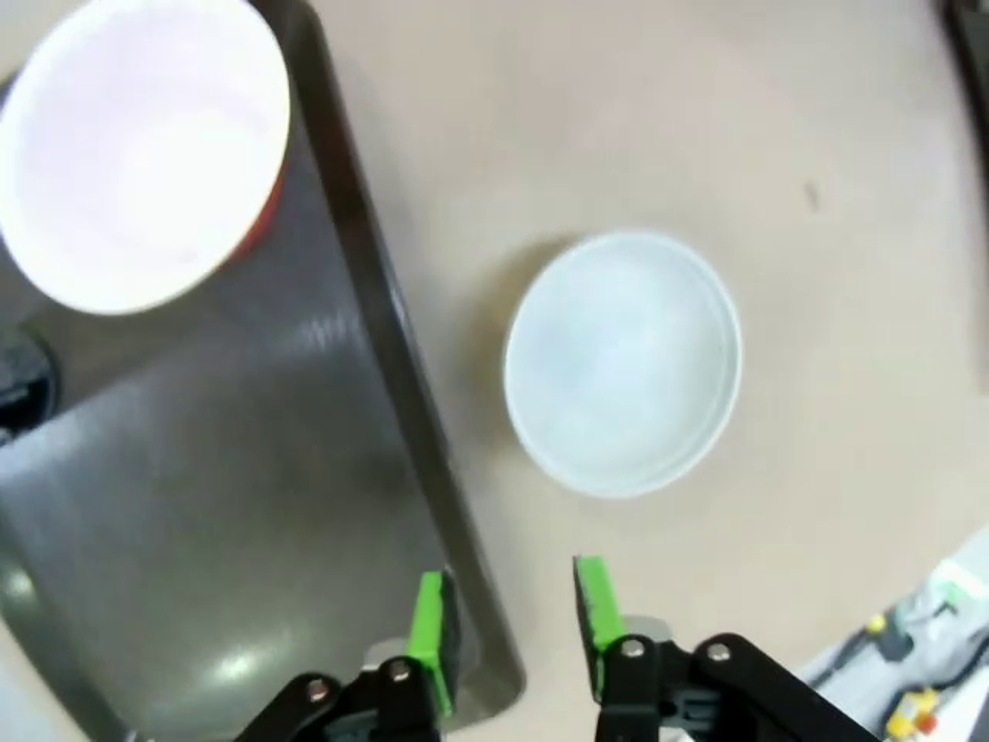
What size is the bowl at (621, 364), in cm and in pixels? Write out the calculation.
Actual span ≈ 13.2 cm
Edge pixels: (622, 231), (622, 498)
Apparent span = 498 - 231 = 267 px
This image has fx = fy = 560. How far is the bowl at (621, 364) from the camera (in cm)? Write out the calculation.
Depth = focal length · actual span / apparent span = 560 · 13.2 / 267 = 27.7 cm
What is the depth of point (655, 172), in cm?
26.8
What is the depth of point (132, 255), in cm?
13.3
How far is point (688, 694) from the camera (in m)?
0.088
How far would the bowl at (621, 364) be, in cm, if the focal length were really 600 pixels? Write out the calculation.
Depth = focal length · actual span / apparent span = 600 · 13.2 / 267 = 29.7 cm
